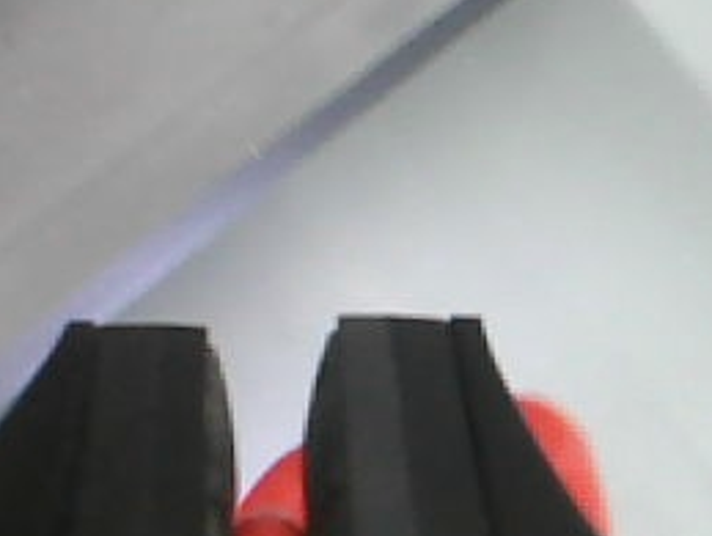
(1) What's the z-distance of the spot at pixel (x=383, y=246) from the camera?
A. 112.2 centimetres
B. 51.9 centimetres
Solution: A
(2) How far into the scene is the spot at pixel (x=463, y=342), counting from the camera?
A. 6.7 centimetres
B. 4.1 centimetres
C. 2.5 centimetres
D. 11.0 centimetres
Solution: D
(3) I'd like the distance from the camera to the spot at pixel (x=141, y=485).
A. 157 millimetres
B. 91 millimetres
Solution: B
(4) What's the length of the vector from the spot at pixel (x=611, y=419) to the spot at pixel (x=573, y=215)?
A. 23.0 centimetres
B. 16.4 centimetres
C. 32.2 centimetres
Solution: B
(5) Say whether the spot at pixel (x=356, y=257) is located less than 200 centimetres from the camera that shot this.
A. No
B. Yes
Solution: B
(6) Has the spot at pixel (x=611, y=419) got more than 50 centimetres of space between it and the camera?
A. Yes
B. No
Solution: A
